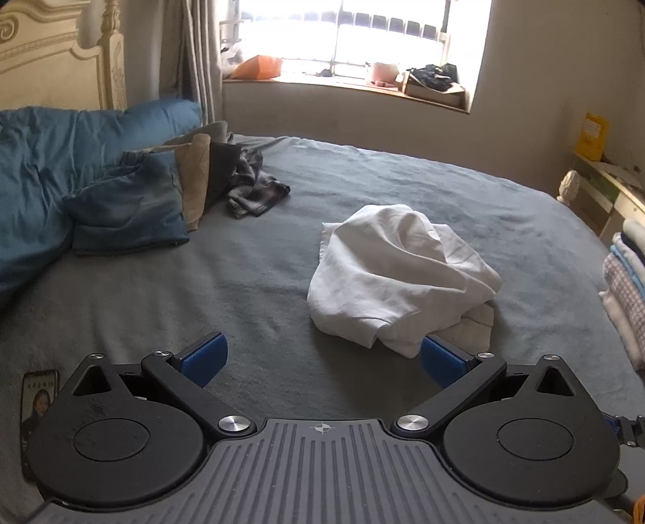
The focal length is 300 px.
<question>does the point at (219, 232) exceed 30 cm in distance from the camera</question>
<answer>yes</answer>
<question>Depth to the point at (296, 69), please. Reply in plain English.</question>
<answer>It's about 173 cm away.</answer>
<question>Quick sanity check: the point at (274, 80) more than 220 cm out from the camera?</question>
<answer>no</answer>
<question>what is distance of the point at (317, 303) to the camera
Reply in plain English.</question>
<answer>It's about 38 cm away.</answer>
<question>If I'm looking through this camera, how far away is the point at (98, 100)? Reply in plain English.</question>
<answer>Depth: 83 cm.</answer>
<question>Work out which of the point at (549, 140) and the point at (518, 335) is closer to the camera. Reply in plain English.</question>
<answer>The point at (518, 335) sits closer.</answer>
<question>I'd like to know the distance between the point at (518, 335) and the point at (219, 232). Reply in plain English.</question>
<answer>Approximately 54 cm.</answer>
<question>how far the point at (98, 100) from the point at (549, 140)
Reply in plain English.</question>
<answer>About 228 cm, straight-line.</answer>
